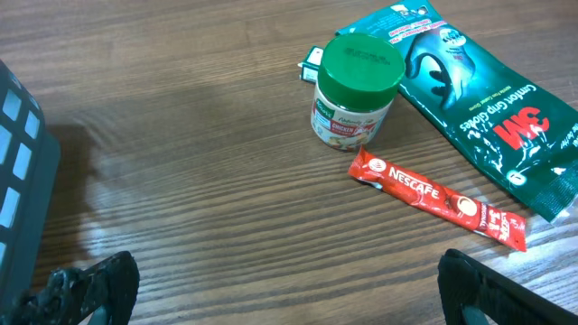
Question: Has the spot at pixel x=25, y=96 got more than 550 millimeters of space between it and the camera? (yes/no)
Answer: No

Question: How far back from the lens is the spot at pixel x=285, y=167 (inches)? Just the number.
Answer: 10.7

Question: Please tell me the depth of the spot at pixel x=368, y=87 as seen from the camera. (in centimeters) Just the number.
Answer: 21.5

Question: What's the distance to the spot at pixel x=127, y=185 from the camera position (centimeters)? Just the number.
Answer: 25.9

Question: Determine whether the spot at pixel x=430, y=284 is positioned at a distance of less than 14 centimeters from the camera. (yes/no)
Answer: No

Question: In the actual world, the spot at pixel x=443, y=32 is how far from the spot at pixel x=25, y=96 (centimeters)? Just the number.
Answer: 42.5

